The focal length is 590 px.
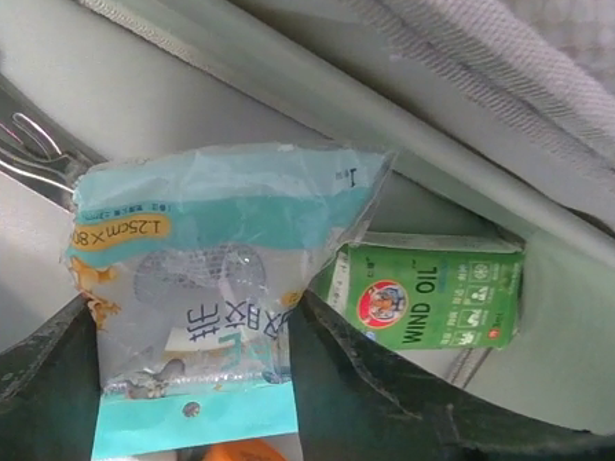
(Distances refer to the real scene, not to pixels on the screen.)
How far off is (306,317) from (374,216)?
0.073 meters

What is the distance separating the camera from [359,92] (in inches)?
3.96

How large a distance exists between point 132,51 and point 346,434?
110 millimetres

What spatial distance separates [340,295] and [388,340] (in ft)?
0.073

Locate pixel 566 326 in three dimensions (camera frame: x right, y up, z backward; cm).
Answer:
(7.8, -3.0, -19.7)

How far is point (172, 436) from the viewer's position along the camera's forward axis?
15.1cm

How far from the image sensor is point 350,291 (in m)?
0.173

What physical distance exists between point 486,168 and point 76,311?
0.083 metres

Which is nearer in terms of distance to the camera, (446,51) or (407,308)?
(446,51)

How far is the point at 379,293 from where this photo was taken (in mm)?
176

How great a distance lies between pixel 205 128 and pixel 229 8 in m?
0.077

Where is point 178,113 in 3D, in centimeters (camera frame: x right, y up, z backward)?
(-3.6, 3.2, -16.0)

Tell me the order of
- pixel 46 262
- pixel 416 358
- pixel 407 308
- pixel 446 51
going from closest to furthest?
1. pixel 446 51
2. pixel 46 262
3. pixel 407 308
4. pixel 416 358

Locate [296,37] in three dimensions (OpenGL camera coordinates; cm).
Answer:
(-0.2, 3.1, -9.5)

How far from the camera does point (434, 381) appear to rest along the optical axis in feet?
0.305

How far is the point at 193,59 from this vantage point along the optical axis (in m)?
0.153

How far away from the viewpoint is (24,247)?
155 millimetres

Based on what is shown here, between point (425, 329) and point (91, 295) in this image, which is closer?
point (91, 295)

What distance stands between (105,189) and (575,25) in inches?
3.22

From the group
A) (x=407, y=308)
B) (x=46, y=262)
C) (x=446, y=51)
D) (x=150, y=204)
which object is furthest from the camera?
(x=407, y=308)

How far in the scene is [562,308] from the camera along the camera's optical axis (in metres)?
0.198

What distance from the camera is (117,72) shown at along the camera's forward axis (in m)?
0.151

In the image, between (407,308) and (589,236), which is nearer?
(589,236)
